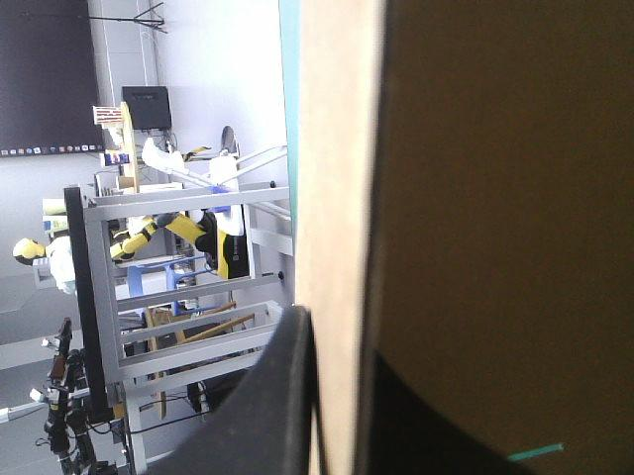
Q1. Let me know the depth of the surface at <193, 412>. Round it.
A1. approximately 3.3 m

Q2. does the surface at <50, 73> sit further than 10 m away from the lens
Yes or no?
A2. no

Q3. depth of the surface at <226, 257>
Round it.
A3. approximately 4.9 m

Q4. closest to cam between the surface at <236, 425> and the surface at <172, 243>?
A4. the surface at <236, 425>

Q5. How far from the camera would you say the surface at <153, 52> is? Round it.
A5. approximately 6.3 m

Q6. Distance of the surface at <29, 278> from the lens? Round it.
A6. approximately 5.3 m

